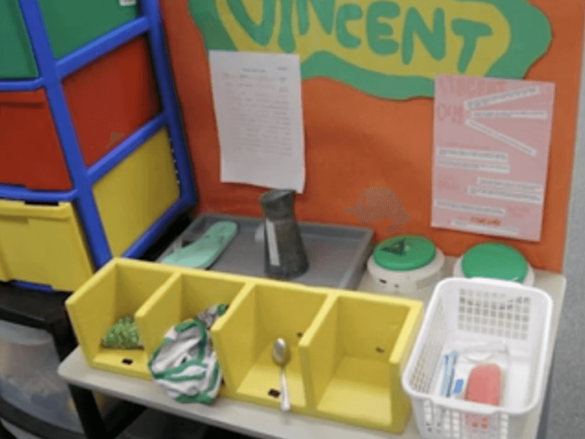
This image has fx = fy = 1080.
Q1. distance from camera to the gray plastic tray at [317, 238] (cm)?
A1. It's 200.7 cm away.

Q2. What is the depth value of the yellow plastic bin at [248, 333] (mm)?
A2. It's about 1722 mm away.

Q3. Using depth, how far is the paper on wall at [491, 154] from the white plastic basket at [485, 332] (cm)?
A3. About 29.8 cm apart.

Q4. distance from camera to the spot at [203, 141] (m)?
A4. The camera is 2.016 m from the spot at [203, 141].

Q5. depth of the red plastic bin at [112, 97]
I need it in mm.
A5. Around 1824 mm.

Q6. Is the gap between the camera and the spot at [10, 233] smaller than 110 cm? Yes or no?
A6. no

